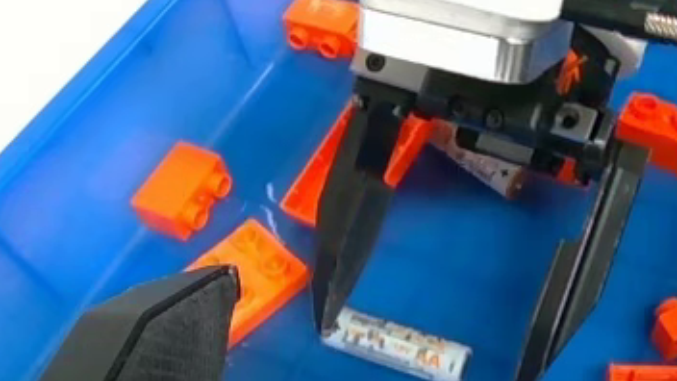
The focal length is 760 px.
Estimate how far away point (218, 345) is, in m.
0.093
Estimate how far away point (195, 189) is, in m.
0.260
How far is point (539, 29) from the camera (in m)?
0.158
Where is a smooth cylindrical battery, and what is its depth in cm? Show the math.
Location: (397, 341)
Edges: (334, 325), (464, 369)
Span in pixels = √((464 - 334)² + (369 - 325)²) = 137 px
Real span ≈ 4.4 cm
Depth = focal length · real span / span in pixels = 760 · 4.4 / 137 = 24.4 cm
